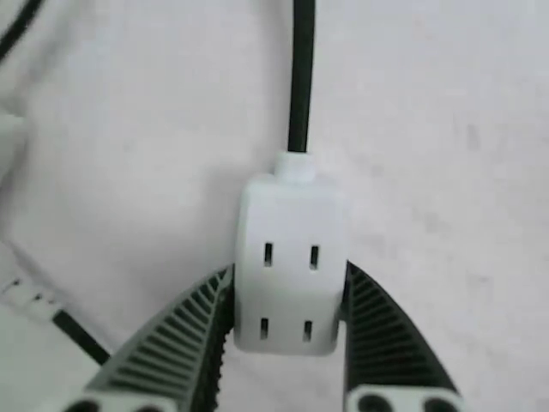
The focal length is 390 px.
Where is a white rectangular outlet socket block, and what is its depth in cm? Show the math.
Pixel: (292, 240)
Endpoints: (287, 354), (296, 153)
Span in pixels = √((296 − 287)² + (354 − 153)²) = 201 px
Physical span ≈ 5.5 cm
Distance from the camera = focal length × physical span ÷ span in pixels = 390 × 5.5 ÷ 201 = 10.7 cm
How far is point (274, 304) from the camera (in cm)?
10.6
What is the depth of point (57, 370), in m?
0.15
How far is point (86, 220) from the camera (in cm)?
12.5
